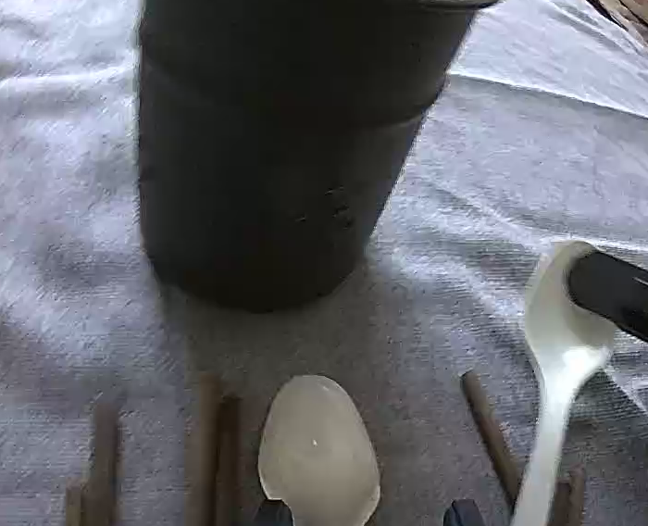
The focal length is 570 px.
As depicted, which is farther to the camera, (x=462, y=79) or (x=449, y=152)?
(x=462, y=79)

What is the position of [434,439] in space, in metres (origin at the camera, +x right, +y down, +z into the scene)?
(0.033, 0.052, 0.160)

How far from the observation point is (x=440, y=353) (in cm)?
18.0

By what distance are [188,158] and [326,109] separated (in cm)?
3.7

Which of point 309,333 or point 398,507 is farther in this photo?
point 309,333

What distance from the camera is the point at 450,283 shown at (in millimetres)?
199

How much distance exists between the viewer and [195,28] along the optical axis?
10.8cm

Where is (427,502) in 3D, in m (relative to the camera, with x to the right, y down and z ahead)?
(0.029, 0.066, 0.147)

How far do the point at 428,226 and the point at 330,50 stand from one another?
0.118 meters

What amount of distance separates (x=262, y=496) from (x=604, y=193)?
227mm

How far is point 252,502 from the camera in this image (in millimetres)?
137

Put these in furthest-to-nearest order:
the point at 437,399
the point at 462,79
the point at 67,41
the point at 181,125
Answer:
the point at 462,79 → the point at 67,41 → the point at 437,399 → the point at 181,125

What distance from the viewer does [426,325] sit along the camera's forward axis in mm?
186

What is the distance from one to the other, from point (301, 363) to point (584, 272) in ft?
0.293

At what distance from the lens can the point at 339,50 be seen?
0.352 feet

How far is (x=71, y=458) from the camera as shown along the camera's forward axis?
13.2 cm

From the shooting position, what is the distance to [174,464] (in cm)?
13.8
